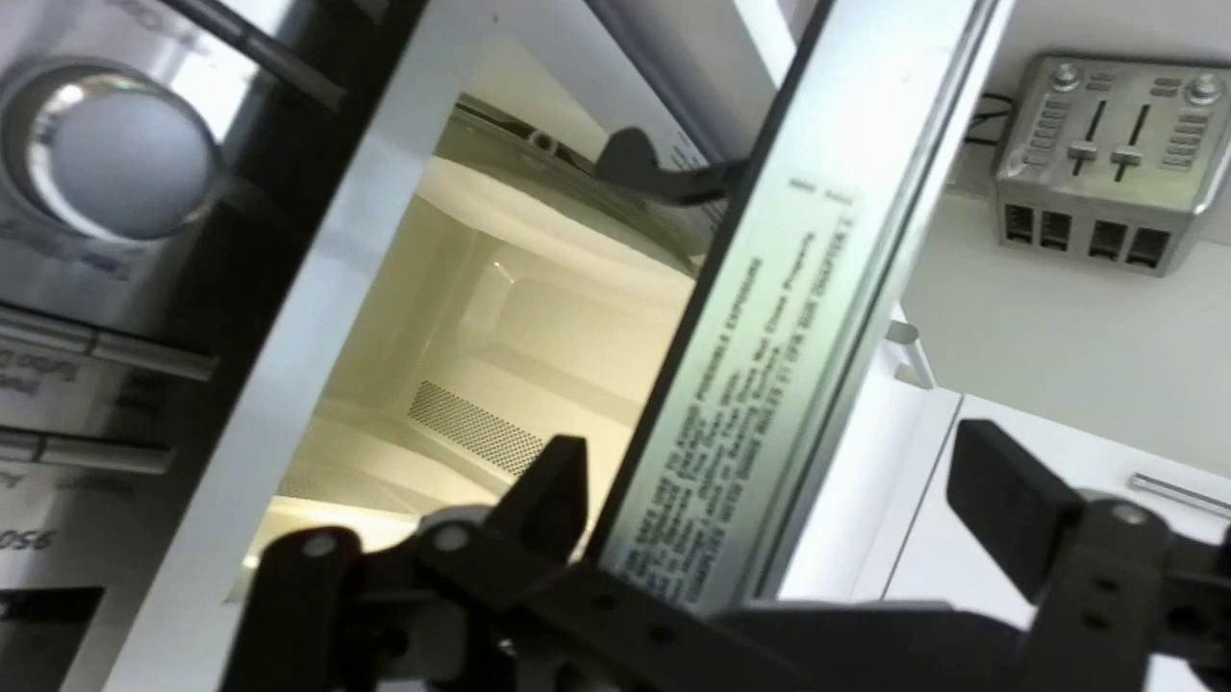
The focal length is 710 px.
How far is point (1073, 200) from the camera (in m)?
0.876
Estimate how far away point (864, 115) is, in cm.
12.9
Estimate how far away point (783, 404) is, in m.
0.126
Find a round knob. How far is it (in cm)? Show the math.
Position in the image: (113, 160)
Endpoints: (86, 234), (130, 73)
Span in pixels = sqrt((130 - 86)^2 + (234 - 73)^2) = 167 px
Actual span ≈ 2.7 cm
Depth = focal length * actual span / span in pixels = 710 * 2.7 / 167 = 11.5 cm
